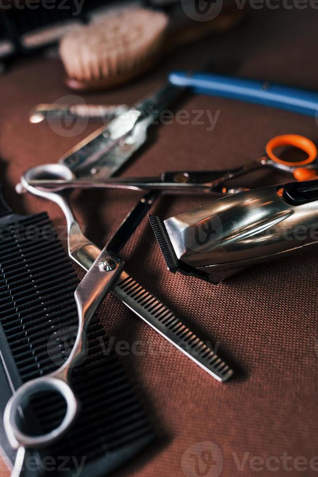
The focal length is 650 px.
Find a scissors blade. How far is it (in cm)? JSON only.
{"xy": [159, 318], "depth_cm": 28.0}
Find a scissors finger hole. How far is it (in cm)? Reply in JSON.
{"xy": [38, 412], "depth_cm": 25.1}
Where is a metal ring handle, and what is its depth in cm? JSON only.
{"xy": [26, 397], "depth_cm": 24.1}
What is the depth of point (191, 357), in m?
0.271
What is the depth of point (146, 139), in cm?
38.1
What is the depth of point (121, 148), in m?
0.371
